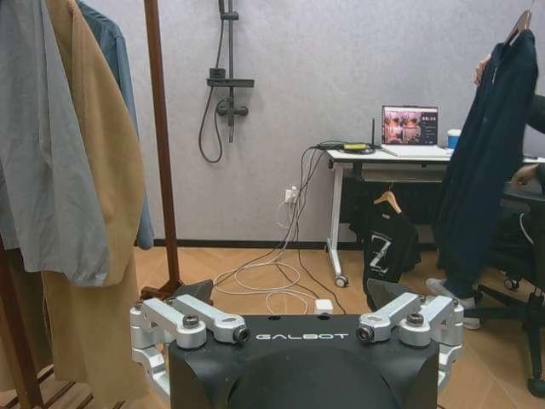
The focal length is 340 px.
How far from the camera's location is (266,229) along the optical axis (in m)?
2.364

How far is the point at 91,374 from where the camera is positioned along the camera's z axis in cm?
91.6

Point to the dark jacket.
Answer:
(490, 163)

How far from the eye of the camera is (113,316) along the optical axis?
34.47 inches

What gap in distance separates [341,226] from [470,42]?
138.0cm

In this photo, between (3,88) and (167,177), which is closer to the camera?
(3,88)

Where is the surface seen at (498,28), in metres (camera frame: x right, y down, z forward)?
(1.334, -1.075, 1.977)

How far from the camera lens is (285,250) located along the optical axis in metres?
2.388

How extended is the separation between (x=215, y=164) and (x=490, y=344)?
5.840ft

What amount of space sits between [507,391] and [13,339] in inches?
63.70

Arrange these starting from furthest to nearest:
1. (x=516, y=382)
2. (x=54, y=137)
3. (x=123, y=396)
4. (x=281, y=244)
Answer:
(x=281, y=244), (x=516, y=382), (x=123, y=396), (x=54, y=137)

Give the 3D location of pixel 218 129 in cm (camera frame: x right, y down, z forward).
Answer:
(-35.9, -51.2, 214.6)

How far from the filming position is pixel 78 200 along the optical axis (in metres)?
0.696

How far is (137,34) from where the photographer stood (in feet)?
6.528

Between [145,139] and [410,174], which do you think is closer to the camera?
[410,174]

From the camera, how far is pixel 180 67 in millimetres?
2044

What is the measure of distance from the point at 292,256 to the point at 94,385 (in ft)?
4.933

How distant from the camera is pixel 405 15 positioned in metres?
1.958
